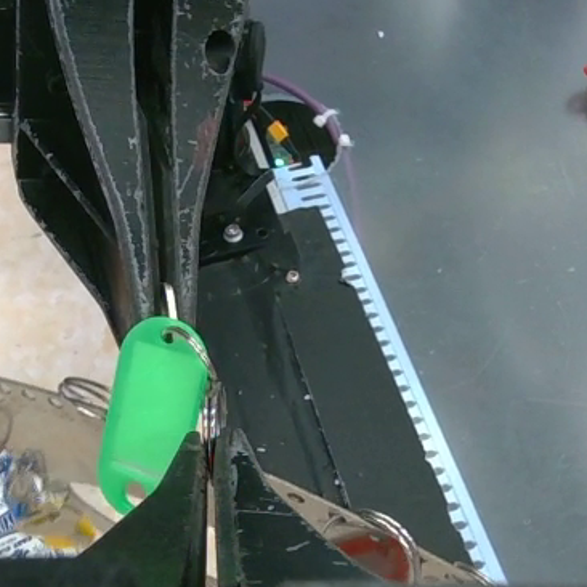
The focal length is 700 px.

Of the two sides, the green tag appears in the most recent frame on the left.
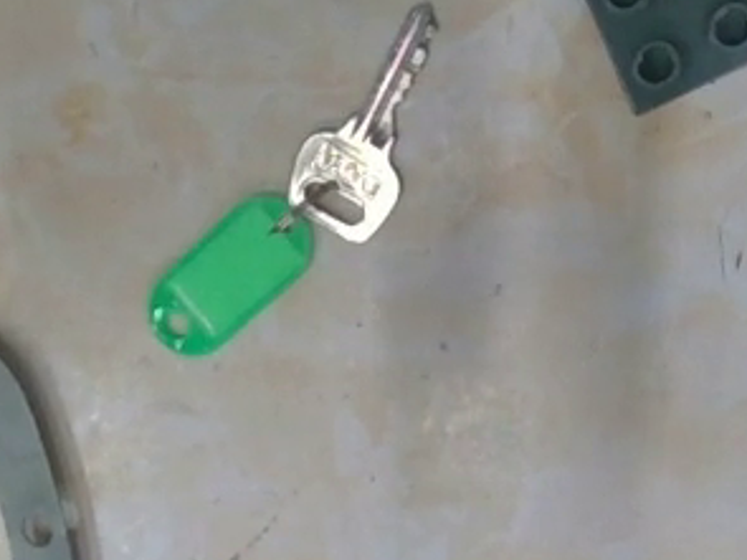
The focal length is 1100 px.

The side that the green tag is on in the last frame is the left.
